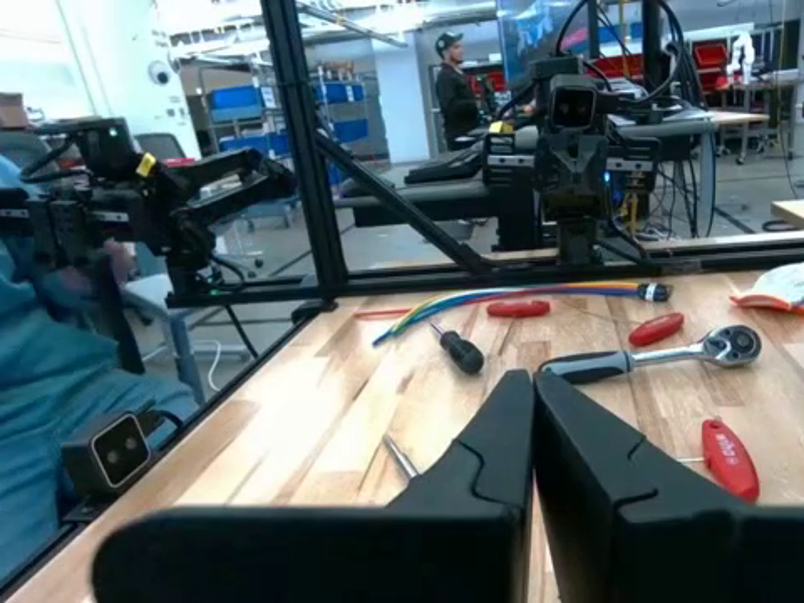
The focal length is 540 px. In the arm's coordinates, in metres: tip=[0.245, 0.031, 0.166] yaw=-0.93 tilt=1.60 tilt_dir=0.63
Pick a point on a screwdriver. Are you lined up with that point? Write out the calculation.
Screwdriver: at (463, 350)
Spot straight below the gripper: below the picture
Offset right in the picture: about -0.041 m
Offset up in the picture: about 0.401 m
Picture right, in the arm's axes = (cos(yaw), sin(yaw)) = (cos(-0.93), sin(-0.93)) = (0.598, -0.802)
Picture up, in the arm's axes = (-sin(yaw), cos(yaw)) = (0.802, 0.598)
Move = offset right * picture right + offset up * picture up = -0.041 * (0.598, -0.802) + 0.401 * (0.802, 0.598) = (0.297, 0.273) m
New position = tip + move = (0.245, 0.031) + (0.297, 0.273) = (0.542, 0.304) m
Length of the move = sqrt(0.297^2 + 0.273^2) = 0.403 m
Lined up (within 0.02 m)? 0.403 >= 0.02, so no
